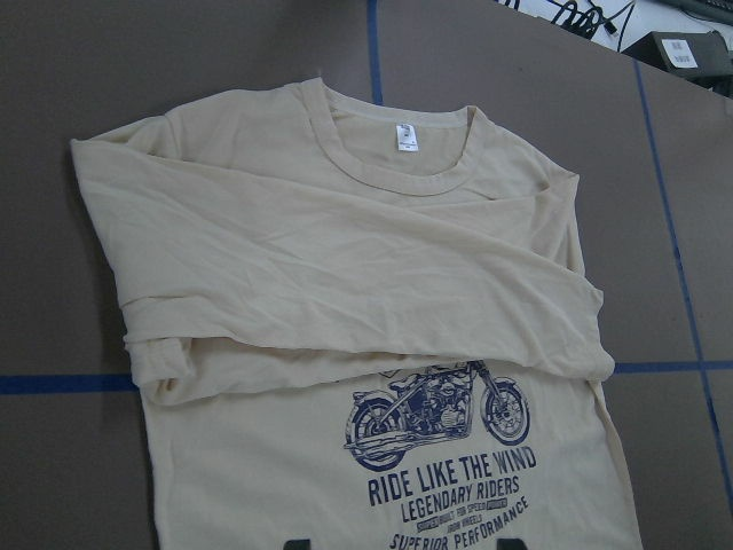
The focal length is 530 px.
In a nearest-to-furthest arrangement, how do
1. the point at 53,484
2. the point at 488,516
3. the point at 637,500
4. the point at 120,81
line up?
the point at 53,484
the point at 120,81
the point at 488,516
the point at 637,500

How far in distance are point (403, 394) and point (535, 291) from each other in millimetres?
166

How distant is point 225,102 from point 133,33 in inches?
2.96

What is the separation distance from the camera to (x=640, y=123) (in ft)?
2.179

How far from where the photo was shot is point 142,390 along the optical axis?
31.3 cm

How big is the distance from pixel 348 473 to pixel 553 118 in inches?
17.05

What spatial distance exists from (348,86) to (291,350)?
0.766ft

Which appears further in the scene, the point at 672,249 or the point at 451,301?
the point at 672,249

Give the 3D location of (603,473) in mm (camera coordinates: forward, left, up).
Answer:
(479, -212, -176)

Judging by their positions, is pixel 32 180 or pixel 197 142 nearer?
pixel 32 180

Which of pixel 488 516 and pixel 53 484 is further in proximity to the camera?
pixel 488 516

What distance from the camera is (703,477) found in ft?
1.800

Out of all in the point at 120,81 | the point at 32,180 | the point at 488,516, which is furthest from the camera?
the point at 488,516

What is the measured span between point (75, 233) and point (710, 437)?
0.633 m

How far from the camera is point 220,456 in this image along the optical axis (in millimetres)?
329

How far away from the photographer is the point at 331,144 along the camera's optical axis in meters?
0.428

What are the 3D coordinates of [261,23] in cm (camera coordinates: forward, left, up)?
(42.6, 8.4, 20.4)

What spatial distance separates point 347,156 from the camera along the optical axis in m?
0.433

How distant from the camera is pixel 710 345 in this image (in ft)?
2.015

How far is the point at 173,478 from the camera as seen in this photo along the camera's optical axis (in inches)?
12.32

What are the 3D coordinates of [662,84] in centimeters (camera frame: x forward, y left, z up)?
(71.8, -39.9, 26.2)

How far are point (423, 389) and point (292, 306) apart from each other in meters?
0.124

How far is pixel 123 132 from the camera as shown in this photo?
351 mm
